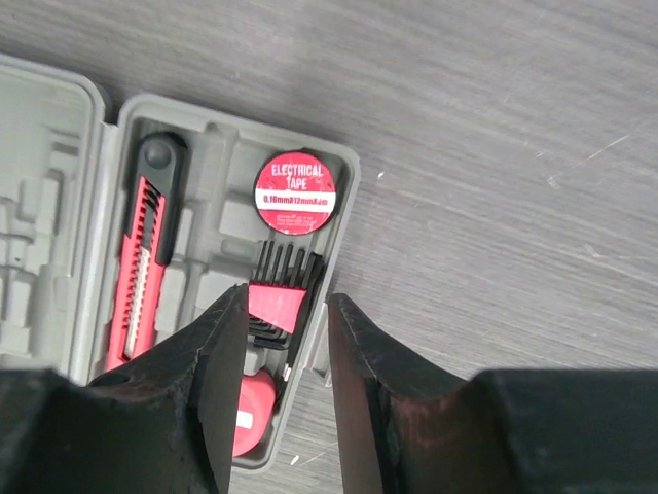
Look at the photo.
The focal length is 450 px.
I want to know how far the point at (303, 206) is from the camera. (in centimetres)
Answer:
about 22.8cm
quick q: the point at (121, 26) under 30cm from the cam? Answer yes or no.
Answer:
yes
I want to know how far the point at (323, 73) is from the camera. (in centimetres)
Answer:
about 23.2cm
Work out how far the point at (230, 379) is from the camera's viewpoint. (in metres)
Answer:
about 0.109m
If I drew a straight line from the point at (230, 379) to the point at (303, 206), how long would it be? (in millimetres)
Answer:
about 132mm
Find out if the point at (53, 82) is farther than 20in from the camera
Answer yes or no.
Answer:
no
